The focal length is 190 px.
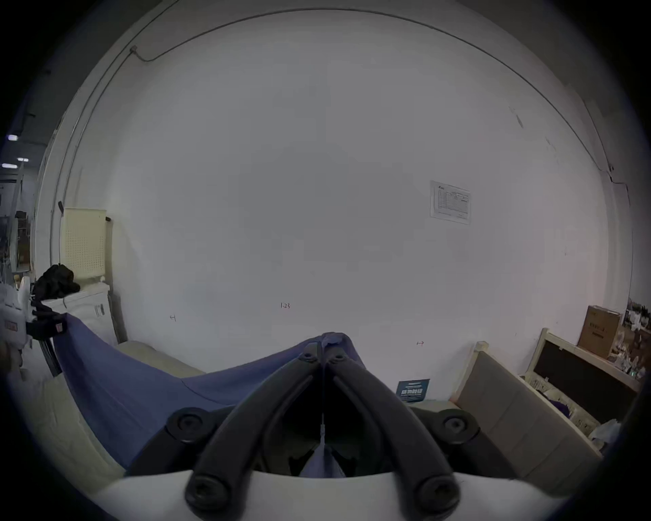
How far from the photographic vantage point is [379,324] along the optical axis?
2.460ft

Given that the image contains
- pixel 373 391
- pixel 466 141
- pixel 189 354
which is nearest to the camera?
pixel 373 391

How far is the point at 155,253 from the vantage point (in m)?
0.767

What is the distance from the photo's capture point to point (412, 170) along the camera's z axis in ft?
2.290

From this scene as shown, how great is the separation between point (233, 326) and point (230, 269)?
25.8 centimetres

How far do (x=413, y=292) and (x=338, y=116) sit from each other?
821mm

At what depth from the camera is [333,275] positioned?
741 millimetres

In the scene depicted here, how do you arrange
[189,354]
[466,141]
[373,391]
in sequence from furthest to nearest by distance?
[189,354] → [466,141] → [373,391]

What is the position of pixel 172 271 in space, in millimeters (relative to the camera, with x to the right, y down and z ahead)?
(-765, 51, 768)

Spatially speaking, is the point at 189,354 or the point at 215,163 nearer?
the point at 215,163

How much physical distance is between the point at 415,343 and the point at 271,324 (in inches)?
25.07

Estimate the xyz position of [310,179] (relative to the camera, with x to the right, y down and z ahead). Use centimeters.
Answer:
(-6.1, -32.3, 71.7)

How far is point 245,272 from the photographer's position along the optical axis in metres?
0.752

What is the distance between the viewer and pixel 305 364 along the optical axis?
85 millimetres

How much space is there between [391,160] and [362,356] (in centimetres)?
83.9

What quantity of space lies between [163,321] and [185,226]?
555 millimetres

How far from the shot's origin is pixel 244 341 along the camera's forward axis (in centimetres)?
77.3

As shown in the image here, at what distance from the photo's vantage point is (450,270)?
72.3cm

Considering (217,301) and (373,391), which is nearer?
(373,391)

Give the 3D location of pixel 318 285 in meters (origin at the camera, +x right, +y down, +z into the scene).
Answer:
(-0.029, 0.096, 0.746)

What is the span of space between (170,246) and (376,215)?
0.979 meters

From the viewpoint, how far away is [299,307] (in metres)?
0.754
